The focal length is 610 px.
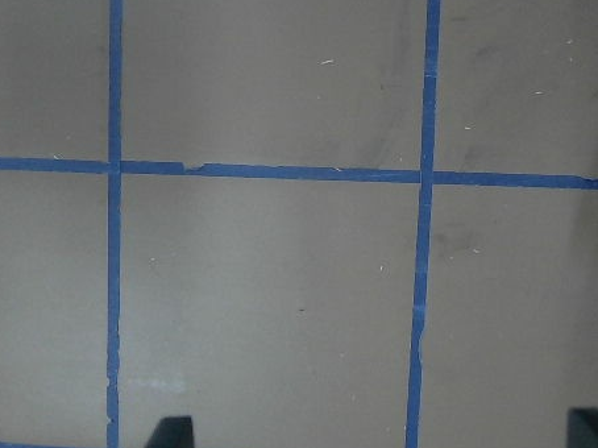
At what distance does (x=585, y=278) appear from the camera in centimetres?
46.5

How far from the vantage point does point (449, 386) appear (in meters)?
0.48

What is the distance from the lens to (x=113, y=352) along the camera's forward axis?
0.51 m

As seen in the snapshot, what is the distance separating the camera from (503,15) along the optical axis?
1.464ft

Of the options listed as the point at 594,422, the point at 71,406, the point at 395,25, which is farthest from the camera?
the point at 71,406

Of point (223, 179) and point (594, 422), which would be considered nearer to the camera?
point (594, 422)

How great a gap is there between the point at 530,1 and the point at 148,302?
1.233 ft

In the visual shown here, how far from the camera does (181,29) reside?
1.543ft

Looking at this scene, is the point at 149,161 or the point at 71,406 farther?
the point at 71,406

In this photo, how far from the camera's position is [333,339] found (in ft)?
1.61

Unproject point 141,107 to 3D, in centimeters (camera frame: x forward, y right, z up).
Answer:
(48.1, -12.2, 9.1)

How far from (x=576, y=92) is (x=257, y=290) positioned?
28.8cm

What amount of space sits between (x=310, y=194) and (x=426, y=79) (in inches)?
4.90

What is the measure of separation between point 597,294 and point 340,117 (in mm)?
242

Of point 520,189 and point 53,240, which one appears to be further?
point 53,240

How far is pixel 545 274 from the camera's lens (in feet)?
1.53

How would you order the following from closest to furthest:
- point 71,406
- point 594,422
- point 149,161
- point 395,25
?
point 594,422 → point 395,25 → point 149,161 → point 71,406

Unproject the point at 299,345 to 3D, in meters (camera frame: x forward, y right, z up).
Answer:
(0.493, 0.001, -0.097)

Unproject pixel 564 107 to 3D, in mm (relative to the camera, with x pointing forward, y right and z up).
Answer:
(450, 200, 88)

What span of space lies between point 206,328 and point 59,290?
122mm

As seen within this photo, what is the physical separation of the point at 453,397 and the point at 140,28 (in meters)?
0.38

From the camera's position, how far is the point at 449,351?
0.48 metres

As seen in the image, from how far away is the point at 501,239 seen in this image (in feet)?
1.53
